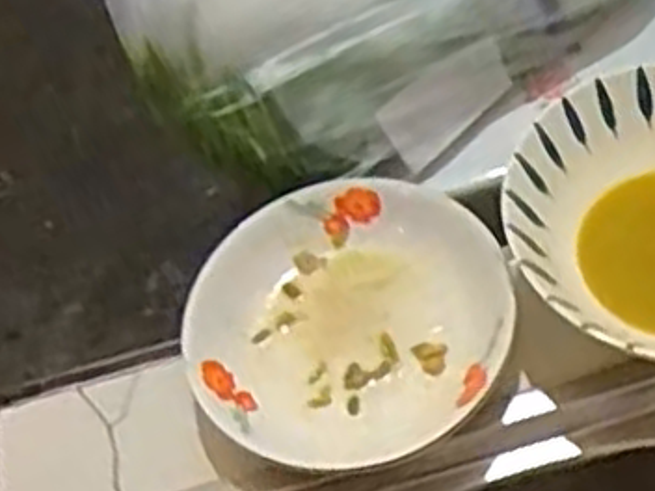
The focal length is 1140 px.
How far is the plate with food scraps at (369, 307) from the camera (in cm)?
67.0
